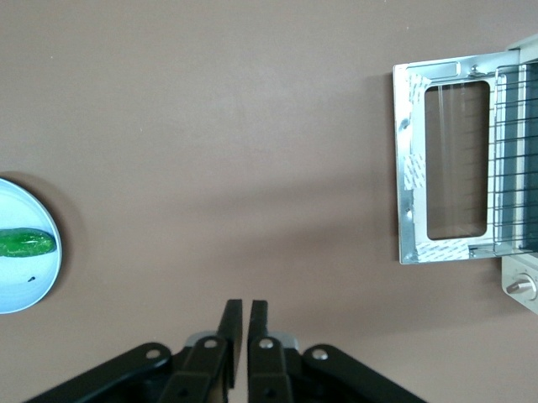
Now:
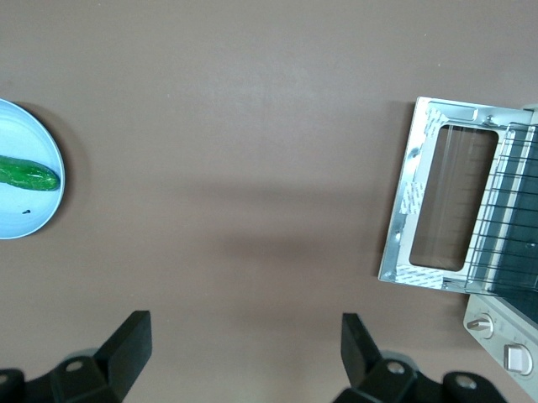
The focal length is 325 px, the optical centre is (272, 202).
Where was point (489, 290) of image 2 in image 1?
[521, 247]
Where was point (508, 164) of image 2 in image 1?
[506, 111]
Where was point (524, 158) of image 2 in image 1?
[523, 100]
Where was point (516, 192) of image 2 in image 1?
[523, 138]
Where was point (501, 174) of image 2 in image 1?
[502, 123]
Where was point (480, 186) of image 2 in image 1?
[483, 142]
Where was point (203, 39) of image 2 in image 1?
[161, 64]
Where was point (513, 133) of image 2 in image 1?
[503, 77]
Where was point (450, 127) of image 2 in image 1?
[439, 88]
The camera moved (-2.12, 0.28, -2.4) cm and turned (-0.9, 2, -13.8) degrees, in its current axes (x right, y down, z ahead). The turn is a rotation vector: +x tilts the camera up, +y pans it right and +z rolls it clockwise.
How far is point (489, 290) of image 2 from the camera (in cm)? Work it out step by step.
In image 1: (521, 247)
Lens distortion: small
With the camera's turn undone = (521, 247) rotated by (0.9, -2, 13.8) degrees = (486, 296)
Shift in y = 296 - 290 = 6 px, too small to triangulate
Depth by eye: about 50.9 cm
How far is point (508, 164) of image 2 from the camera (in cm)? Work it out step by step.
In image 1: (506, 111)
Lens distortion: small
With the camera's turn undone = (506, 111) rotated by (0.9, -2, 13.8) degrees = (505, 164)
Shift in x = 505 - 508 = -3 px, too small to triangulate
Depth by eye: about 47.1 cm
